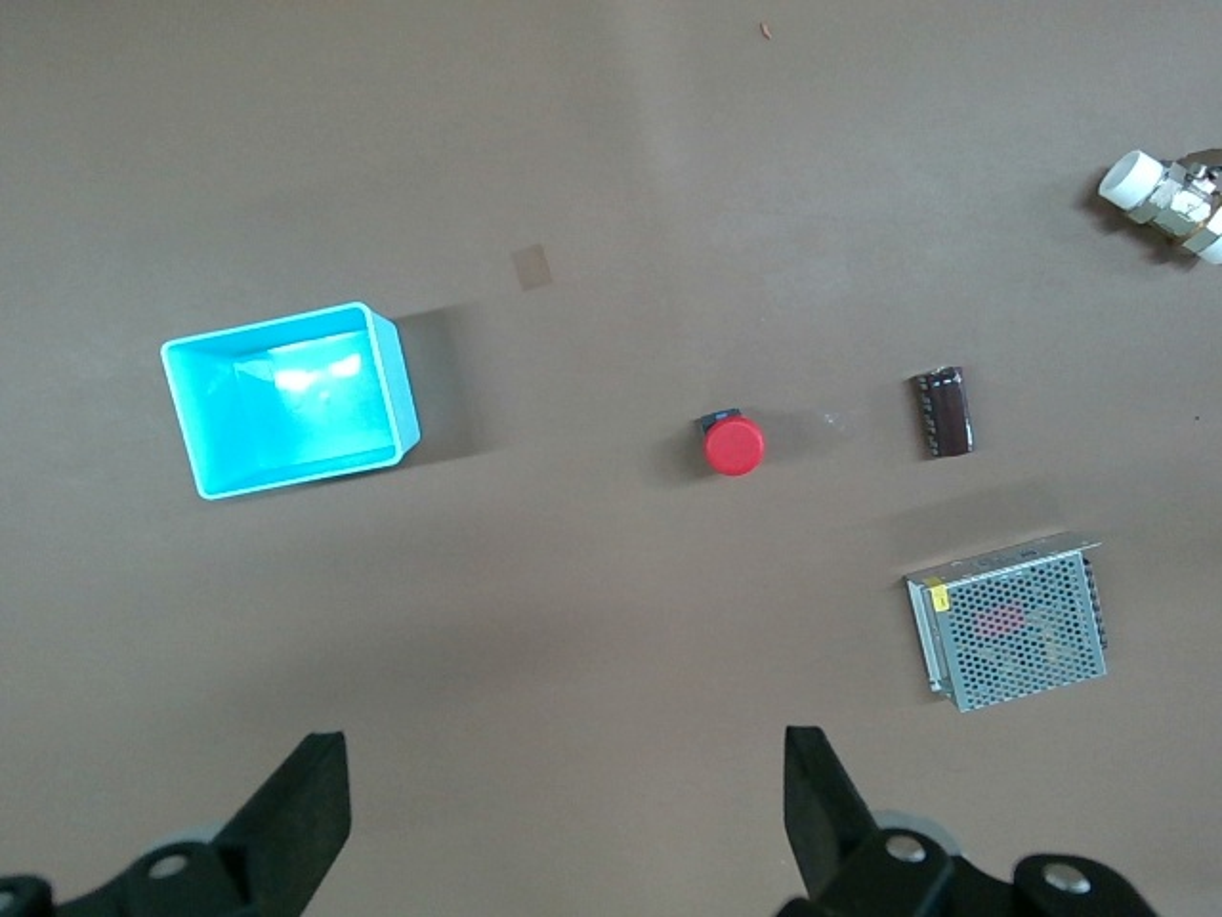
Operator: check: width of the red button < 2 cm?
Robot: no
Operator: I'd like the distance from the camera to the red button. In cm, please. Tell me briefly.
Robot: The distance between the lens and the red button is 48.1 cm.
